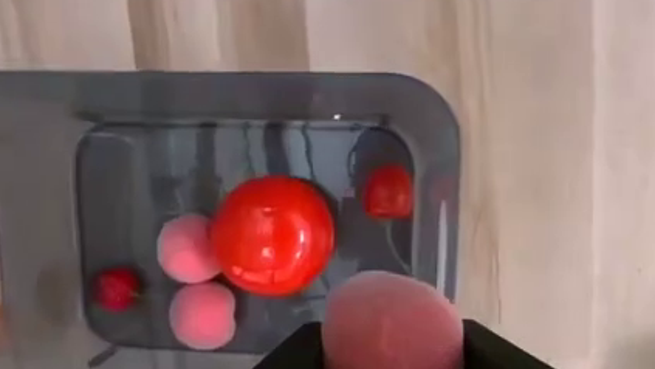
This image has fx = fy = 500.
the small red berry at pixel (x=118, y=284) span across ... 22mm.
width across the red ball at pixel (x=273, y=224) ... 53mm.
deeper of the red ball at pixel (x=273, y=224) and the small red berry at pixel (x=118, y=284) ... The small red berry.
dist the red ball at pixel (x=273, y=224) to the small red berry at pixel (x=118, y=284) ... 98mm.
